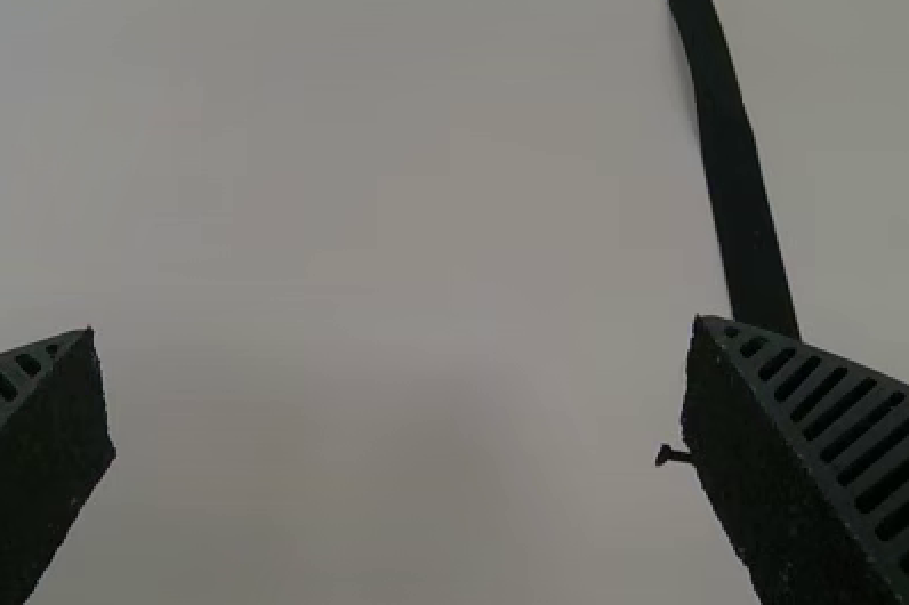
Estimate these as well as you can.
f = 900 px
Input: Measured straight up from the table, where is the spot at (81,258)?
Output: Relative to the table, the height of the spot at (81,258) is 0.0 centimeters.
